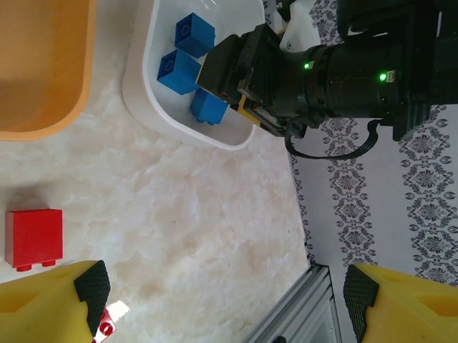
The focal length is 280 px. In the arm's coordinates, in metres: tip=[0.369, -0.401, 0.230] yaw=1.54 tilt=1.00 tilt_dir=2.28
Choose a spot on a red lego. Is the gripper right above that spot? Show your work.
Red lego: at (33, 242)
Going straight down, the gripper lands at: (46, 241)
Offset right in the picture ≈ -0.008 m
Offset up in the picture ≈ 0.000 m
Picture right, in the arm's axes = (cos(yaw), sin(yaw)) = (cos(1.54), sin(1.54)) = (0.031, 1.000)
Picture up, in the arm's axes = (-sin(yaw), cos(yaw)) = (-1.000, 0.031)
Move = offset right * picture right + offset up * picture up = -0.008 * (0.031, 1.000) + 0.000 * (-1.000, 0.031) = (0.000, -0.008) m
Goal = tip + move = (0.369, -0.401) + (0.000, -0.008) = (0.369, -0.409) m
Length of the move = sqrt(0.000^2 + (-0.008)^2) = 0.008 m
Lined up (within 0.02 m)? 0.008 < 0.02, so yes
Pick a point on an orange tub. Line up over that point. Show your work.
Orange tub: at (46, 35)
Going straight down, the gripper lands at: (46, 241)
Offset right in the picture ≈ -0.009 m
Offset up in the picture ≈ 0.175 m
Picture right, in the arm's axes = (cos(yaw), sin(yaw)) = (cos(1.54), sin(1.54)) = (0.031, 1.000)
Picture up, in the arm's axes = (-sin(yaw), cos(yaw)) = (-1.000, 0.031)
Move = offset right * picture right + offset up * picture up = -0.009 * (0.031, 1.000) + 0.175 * (-1.000, 0.031) = (-0.175, -0.004) m
Goal = tip + move = (0.369, -0.401) + (-0.175, -0.004) = (0.194, -0.405) m
Length of the move = sqrt((-0.175)^2 + (-0.004)^2) = 0.175 m
Already lined up (within 0.02 m)? 0.175 >= 0.02, so no
